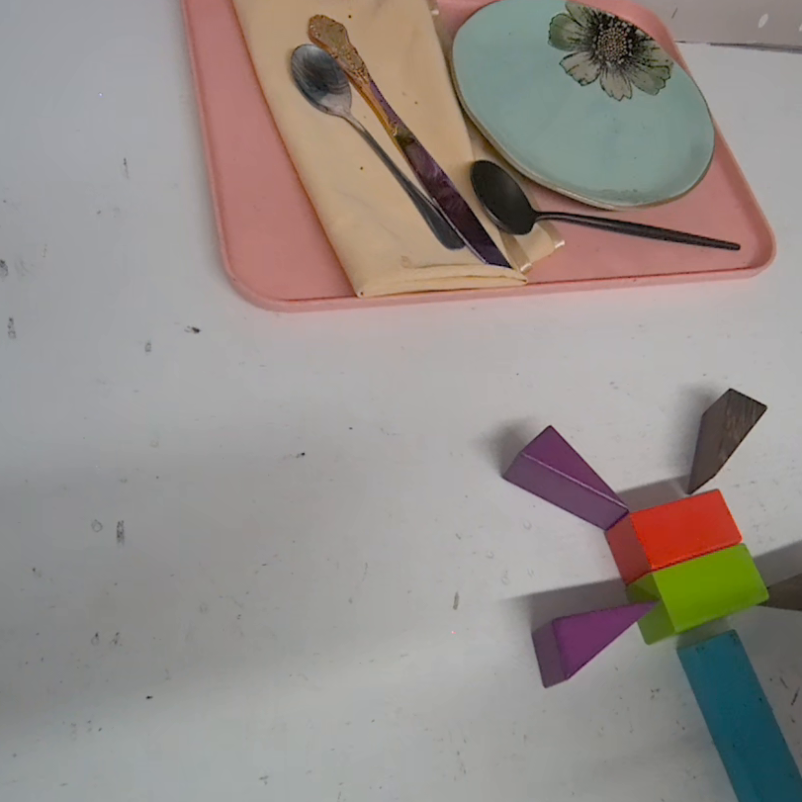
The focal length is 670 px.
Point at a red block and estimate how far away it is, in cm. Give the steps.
Location: (671, 532)
Edges: (613, 553), (729, 513)
Apparent span = √((729 - 613)² + (553 - 513)²) = 123 px
True span ≈ 6.5 cm
Depth = focal length · true span / apparent span = 670 · 6.5 / 123 = 35.4 cm
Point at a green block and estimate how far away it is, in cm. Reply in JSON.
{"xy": [711, 585], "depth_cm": 33.6}
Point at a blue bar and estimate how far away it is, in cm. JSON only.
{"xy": [770, 788], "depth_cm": 31.7}
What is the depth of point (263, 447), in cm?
33.8
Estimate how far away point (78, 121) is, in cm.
39.0
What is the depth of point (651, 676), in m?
0.341
